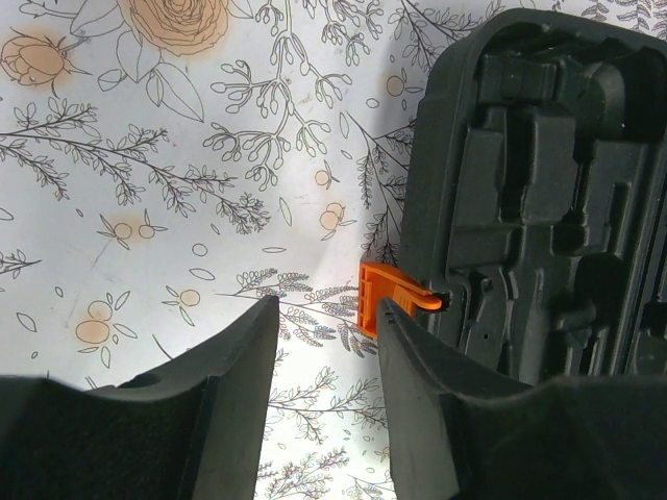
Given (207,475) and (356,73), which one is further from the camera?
(356,73)

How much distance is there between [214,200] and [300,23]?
0.08 meters

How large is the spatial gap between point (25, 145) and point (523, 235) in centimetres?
22.1

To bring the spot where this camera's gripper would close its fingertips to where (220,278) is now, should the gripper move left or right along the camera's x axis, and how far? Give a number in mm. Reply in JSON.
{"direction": "left", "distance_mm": 49}

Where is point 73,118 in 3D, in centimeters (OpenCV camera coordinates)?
(-9.9, -5.2, 15.1)

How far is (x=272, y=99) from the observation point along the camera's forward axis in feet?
0.56

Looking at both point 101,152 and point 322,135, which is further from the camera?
point 322,135

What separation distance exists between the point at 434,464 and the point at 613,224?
0.21 metres

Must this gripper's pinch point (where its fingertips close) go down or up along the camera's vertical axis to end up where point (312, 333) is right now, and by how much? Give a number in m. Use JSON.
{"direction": "down", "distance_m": 0.021}

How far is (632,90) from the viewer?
0.21 metres

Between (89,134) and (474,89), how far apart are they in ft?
0.52

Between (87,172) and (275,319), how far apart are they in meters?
0.09

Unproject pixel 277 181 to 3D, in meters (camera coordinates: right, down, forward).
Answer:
(-0.026, -0.033, 0.181)

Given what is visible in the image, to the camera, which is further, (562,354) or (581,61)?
(562,354)

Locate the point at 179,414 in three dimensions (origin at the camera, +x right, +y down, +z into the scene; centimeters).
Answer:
(-2.2, 2.3, 5.7)

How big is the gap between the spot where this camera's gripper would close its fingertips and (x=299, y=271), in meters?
0.05

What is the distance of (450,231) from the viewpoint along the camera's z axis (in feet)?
0.51

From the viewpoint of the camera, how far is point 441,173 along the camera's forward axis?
15.1cm

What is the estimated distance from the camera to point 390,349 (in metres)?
0.12

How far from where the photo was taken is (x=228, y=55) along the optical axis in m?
0.16

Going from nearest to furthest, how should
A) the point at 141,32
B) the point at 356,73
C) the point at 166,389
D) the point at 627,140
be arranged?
the point at 166,389
the point at 141,32
the point at 356,73
the point at 627,140

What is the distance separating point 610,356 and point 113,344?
0.27 m

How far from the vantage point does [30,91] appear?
145 mm

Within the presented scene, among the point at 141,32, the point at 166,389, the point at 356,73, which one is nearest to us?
the point at 166,389

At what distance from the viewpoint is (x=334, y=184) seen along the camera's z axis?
0.19 m

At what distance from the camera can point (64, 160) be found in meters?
0.15

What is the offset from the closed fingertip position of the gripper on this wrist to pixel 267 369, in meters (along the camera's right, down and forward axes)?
(-0.018, 0.018, -0.020)
